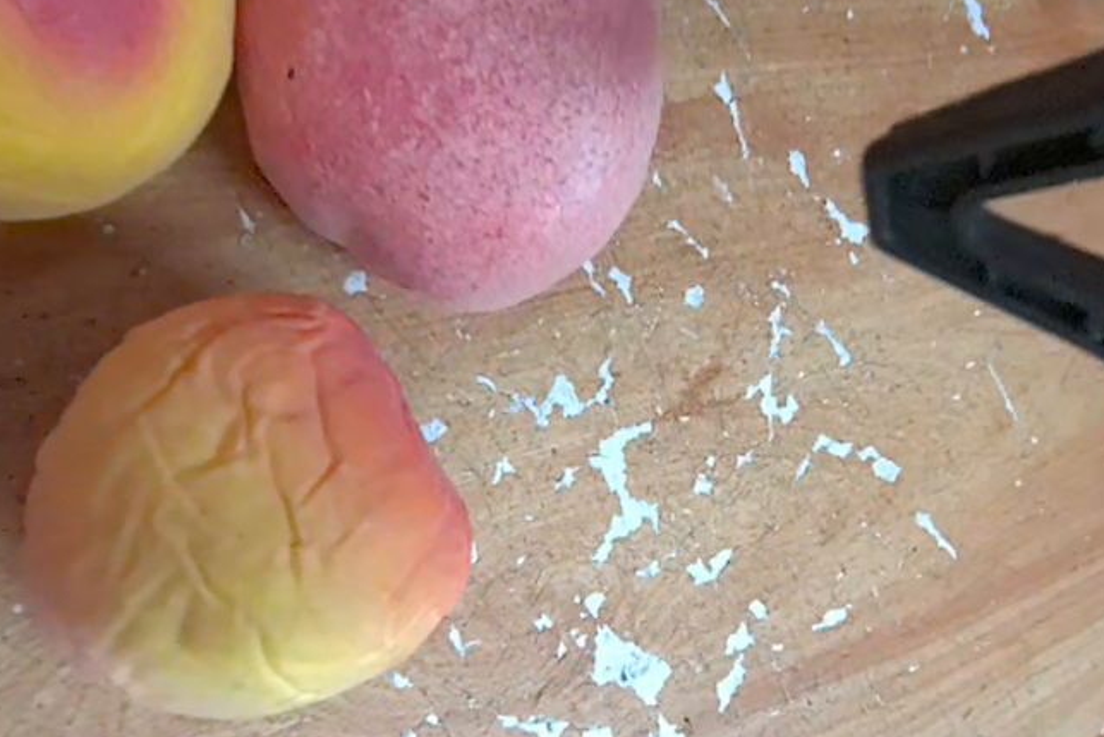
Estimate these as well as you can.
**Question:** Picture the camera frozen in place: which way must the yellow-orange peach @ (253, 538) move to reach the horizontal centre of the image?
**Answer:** right

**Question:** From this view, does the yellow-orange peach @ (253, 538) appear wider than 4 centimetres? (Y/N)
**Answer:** Y.

